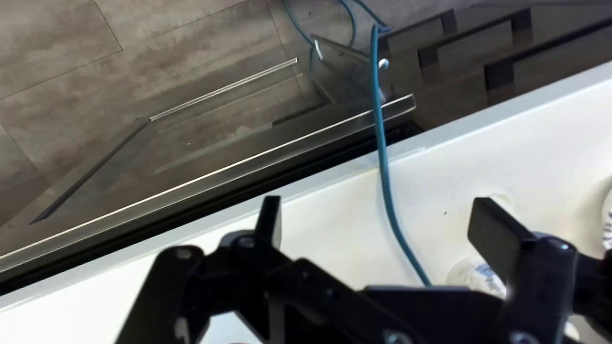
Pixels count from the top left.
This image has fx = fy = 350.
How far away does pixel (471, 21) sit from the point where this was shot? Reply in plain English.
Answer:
Its depth is about 749 mm.
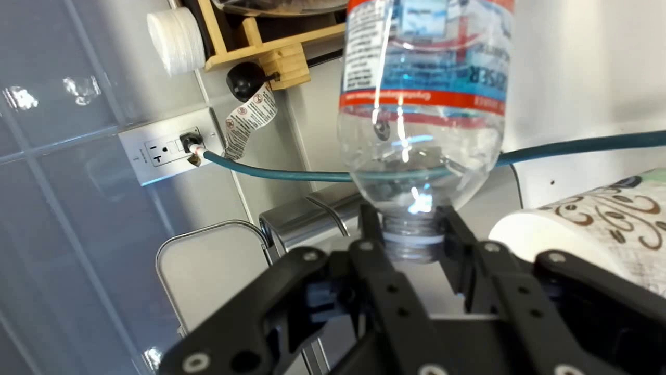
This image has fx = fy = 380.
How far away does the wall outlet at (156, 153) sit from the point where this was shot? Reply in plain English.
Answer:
Its depth is about 469 mm.
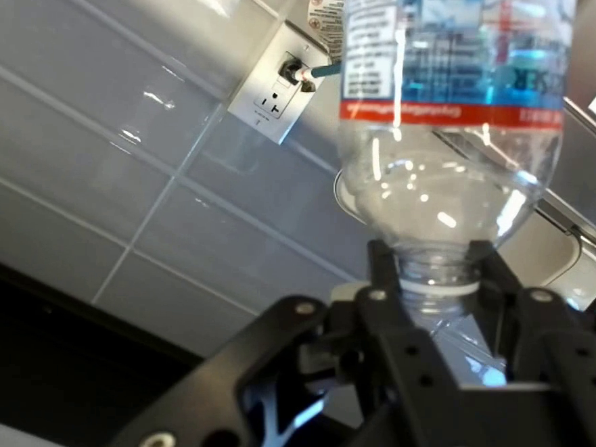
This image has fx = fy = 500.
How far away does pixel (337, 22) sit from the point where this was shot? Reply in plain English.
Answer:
Its depth is about 476 mm.
